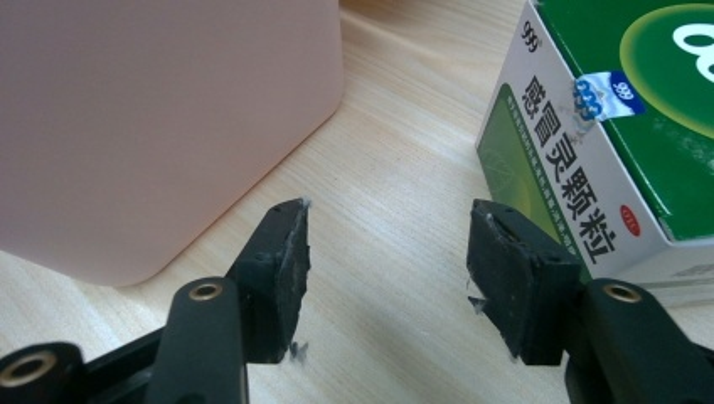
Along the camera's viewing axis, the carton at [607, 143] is 8.8cm out.
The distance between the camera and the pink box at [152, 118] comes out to 10.6cm.
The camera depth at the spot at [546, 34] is 10.8cm.
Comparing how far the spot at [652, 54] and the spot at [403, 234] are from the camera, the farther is the spot at [403, 234].
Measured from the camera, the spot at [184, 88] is 10.9cm away.
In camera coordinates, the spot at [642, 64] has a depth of 9.6cm.
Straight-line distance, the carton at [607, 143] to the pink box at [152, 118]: 12.2cm.
